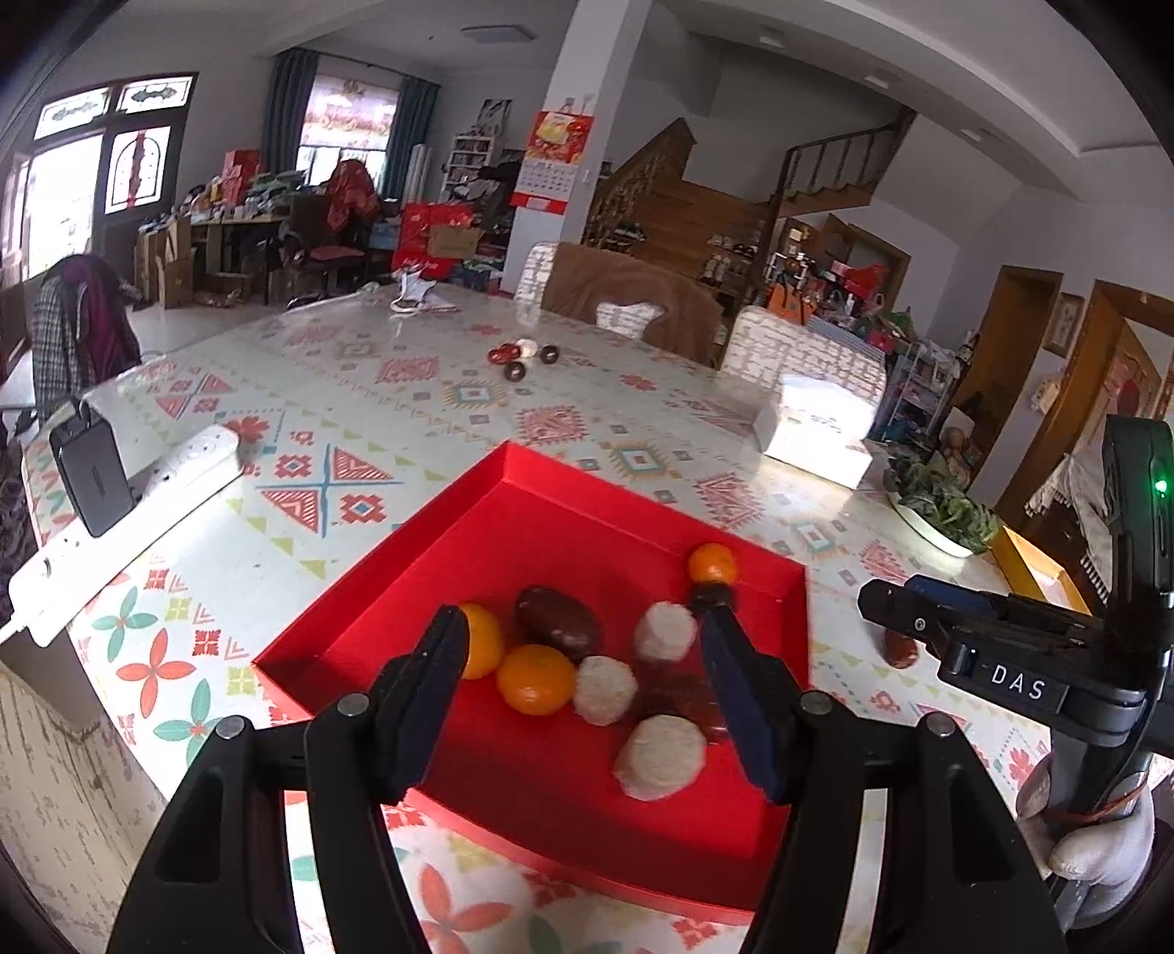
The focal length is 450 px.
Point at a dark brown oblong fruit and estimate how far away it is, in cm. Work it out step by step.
Pixel: (552, 617)
Opposite edges: (517, 598), (600, 645)
Size in pixels = sqrt((600 - 517)^2 + (645 - 598)^2) = 95 px
Physical size ≈ 4.8 cm
Distance from the camera = focal length * physical size / size in pixels = 450 * 4.8 / 95 = 22.7 cm
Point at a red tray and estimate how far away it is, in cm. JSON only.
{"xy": [527, 787], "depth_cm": 16.2}
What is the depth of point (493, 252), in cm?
254.5
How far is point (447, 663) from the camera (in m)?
0.08
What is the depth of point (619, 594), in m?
0.27
